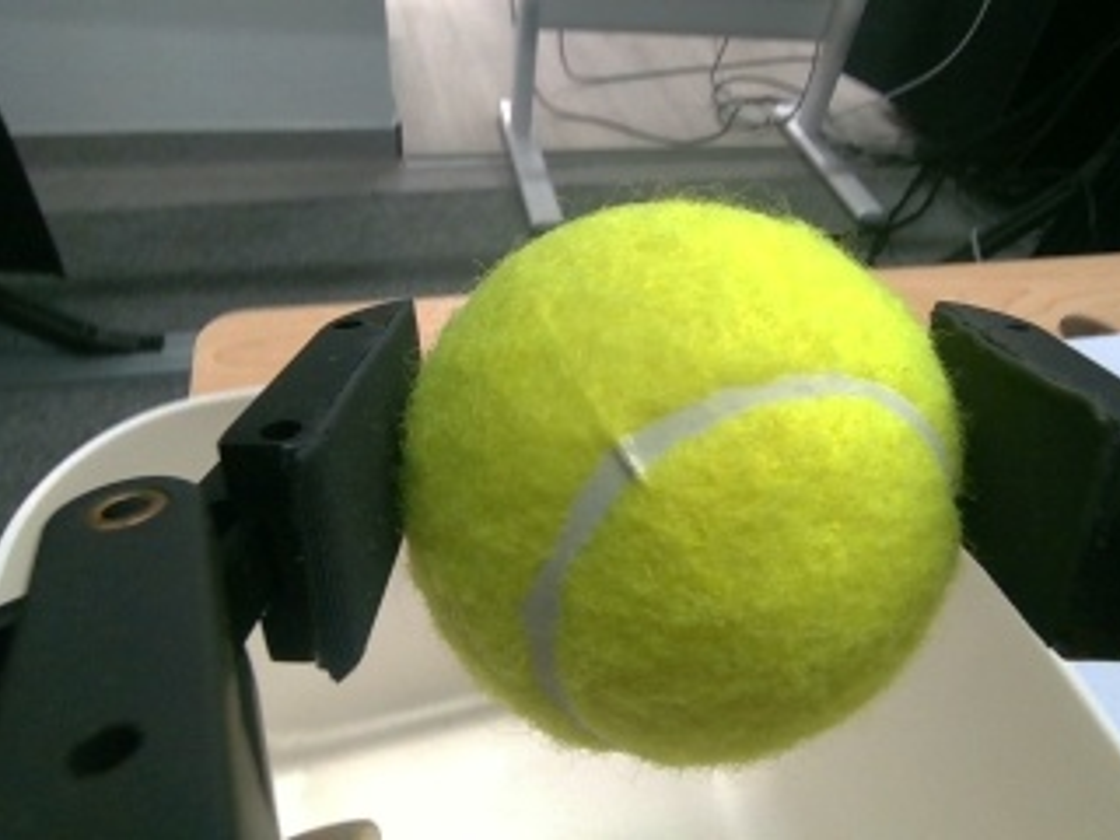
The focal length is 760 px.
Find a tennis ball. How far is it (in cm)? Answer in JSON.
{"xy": [680, 467], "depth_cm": 6.0}
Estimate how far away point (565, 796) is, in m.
0.247
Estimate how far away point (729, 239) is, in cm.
7.0
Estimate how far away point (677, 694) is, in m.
0.066
